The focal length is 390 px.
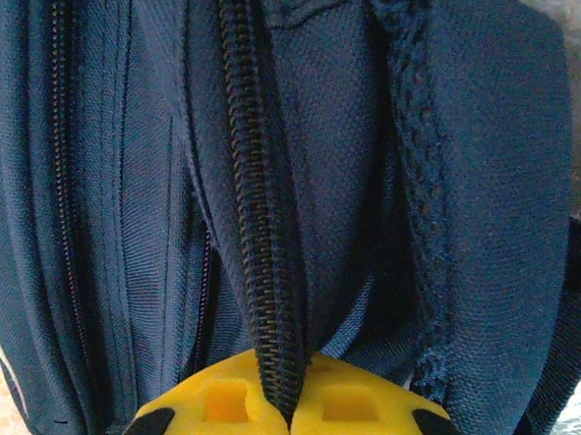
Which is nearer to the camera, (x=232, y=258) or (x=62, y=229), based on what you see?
(x=232, y=258)

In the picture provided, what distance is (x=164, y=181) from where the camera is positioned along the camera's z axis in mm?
99

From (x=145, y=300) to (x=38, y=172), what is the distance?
0.047 m

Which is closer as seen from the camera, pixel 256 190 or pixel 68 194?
pixel 256 190

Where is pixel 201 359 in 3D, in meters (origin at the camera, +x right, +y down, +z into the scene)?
(-0.027, 0.044, 0.117)

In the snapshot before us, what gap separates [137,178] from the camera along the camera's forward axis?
0.103 meters

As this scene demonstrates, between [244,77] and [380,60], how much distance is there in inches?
1.06

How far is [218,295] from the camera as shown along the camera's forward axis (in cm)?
11.0

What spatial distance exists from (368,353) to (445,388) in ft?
0.084

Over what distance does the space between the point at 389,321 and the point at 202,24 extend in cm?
8.1

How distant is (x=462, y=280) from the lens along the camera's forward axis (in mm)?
73

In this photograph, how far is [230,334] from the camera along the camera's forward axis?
11.3 cm

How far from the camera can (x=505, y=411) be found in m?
0.080

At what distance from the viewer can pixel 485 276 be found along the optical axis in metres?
0.072

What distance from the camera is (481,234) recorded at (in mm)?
71

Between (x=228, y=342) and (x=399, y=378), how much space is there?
5.0cm

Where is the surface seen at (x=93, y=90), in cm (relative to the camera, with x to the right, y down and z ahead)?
(-5.2, -3.3, 10.1)

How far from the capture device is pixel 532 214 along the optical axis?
2.78 inches

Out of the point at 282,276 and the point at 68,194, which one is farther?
the point at 68,194

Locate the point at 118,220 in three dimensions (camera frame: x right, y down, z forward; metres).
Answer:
(-0.049, 0.001, 0.110)

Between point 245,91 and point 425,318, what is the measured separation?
5.8cm
